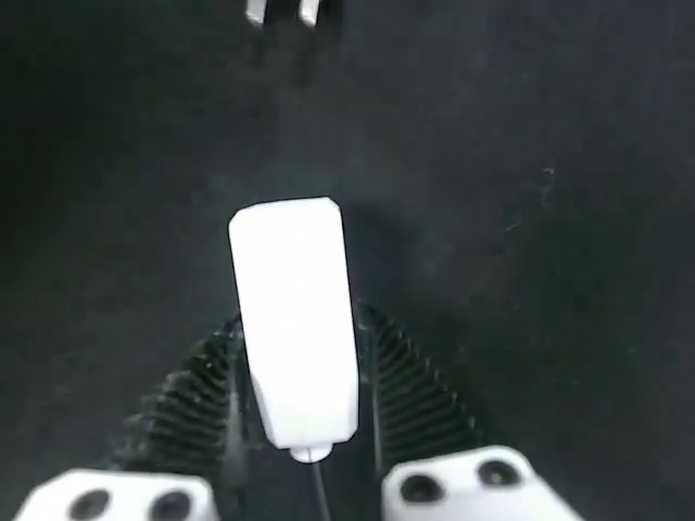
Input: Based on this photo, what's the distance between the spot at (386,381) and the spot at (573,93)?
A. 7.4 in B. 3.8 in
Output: B. 3.8 in
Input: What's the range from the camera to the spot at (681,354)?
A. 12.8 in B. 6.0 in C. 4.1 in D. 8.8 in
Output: B. 6.0 in
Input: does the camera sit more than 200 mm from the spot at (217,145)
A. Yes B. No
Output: B. No
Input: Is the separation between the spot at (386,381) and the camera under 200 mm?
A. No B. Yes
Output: B. Yes
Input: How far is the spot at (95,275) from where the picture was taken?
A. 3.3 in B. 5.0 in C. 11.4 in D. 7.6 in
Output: B. 5.0 in
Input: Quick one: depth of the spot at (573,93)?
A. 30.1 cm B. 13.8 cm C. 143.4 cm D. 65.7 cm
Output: B. 13.8 cm
